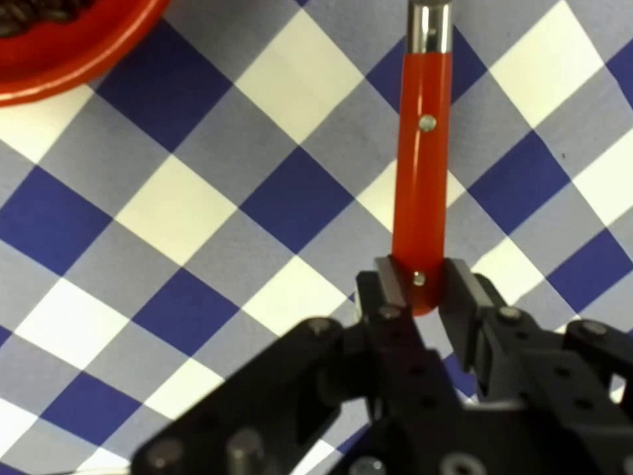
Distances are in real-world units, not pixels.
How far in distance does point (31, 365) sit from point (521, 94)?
0.286m

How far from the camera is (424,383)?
0.094m

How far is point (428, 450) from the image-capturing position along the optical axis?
2.97 inches

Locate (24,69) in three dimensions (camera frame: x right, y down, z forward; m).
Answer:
(-0.099, -0.057, 0.168)

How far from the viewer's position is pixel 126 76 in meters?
0.206

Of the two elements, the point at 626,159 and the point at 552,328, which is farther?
the point at 552,328

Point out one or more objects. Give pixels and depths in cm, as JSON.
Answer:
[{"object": "handle", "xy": [422, 171], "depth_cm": 15.5}]

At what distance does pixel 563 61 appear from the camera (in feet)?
0.732

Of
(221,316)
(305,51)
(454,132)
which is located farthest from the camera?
(221,316)

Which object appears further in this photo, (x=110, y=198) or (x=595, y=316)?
(x=595, y=316)

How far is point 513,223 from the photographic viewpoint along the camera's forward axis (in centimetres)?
25.7

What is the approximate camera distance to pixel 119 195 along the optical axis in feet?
0.744

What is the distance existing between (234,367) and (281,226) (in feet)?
0.300

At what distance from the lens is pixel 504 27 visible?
21.4 centimetres

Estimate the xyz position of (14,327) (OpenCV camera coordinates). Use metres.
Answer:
(-0.154, 0.046, 0.250)

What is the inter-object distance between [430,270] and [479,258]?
117mm

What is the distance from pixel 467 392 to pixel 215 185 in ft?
0.547

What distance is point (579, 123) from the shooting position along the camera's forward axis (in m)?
0.237
